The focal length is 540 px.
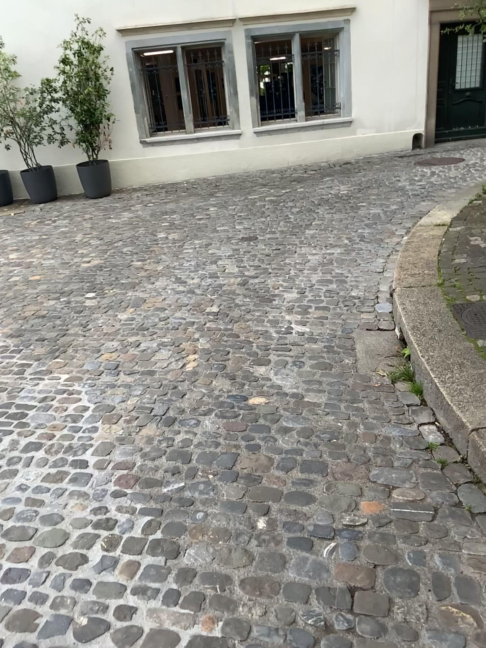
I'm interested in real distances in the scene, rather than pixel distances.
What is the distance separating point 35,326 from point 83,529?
2.35 m

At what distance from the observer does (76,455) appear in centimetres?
251

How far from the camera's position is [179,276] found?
466 cm

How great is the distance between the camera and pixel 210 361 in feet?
10.7

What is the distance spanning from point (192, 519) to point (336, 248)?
331 centimetres

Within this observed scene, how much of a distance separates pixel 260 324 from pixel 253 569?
2044 mm

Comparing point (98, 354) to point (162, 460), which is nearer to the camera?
point (162, 460)

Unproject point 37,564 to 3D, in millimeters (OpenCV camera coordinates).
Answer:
(-732, 888, 1931)

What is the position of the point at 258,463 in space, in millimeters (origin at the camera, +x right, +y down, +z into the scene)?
(71, 639, 2350)

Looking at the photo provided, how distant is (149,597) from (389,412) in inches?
56.8

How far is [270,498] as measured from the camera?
212 cm

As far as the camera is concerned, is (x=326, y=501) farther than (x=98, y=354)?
No

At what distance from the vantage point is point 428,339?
2902 mm

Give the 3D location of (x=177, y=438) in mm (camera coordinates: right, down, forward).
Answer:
(-308, 577, 2566)

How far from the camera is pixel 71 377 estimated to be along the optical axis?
3.24 meters

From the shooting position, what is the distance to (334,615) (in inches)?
63.7

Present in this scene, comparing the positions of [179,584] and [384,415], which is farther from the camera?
[384,415]

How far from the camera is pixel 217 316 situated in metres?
3.84

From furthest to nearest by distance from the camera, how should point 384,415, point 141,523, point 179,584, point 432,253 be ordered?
point 432,253 → point 384,415 → point 141,523 → point 179,584

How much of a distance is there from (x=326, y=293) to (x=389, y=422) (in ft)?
5.26

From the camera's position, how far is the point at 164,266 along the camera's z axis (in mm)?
4969

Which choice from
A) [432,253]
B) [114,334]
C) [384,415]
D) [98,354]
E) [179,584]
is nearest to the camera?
[179,584]

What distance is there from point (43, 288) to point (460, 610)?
4.24 m
